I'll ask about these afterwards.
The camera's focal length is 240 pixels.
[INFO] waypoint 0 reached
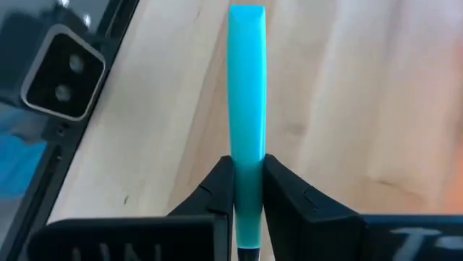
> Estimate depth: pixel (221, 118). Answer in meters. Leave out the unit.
0.158
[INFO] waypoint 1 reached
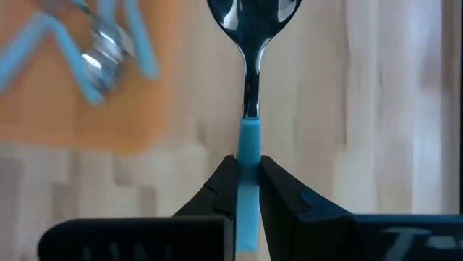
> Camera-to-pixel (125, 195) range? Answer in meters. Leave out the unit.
0.233
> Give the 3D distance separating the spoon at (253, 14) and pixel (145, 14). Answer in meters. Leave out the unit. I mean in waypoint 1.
0.194
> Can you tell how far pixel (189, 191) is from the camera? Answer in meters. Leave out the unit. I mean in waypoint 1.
0.238
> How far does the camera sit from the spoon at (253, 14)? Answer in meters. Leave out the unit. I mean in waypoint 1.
0.091
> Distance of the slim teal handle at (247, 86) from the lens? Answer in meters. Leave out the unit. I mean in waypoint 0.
0.081
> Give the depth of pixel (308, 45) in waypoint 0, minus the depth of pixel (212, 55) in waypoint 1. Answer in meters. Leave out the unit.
-0.079
